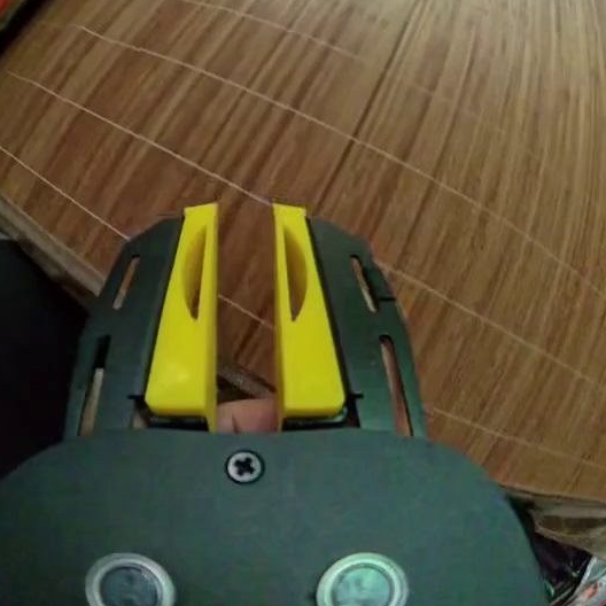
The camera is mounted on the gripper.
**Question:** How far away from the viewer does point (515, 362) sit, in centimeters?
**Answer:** Looks like 22.0 centimeters.

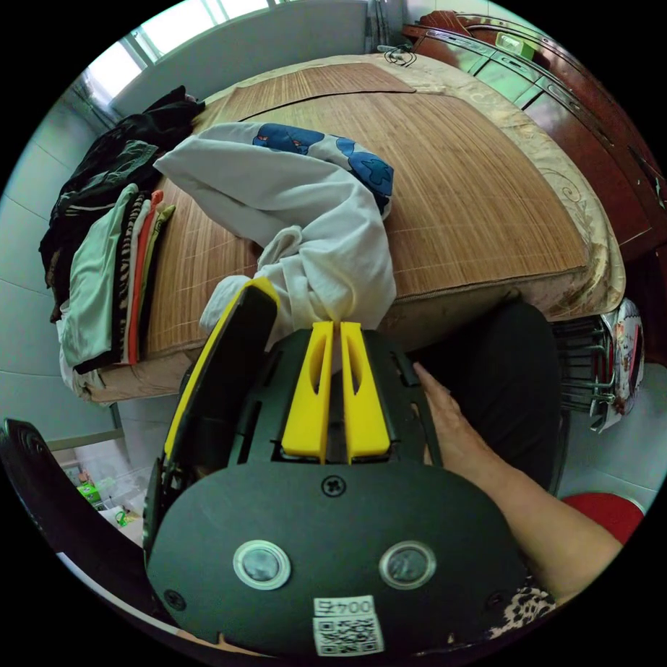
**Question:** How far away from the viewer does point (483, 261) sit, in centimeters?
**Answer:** Looks like 25.8 centimeters.

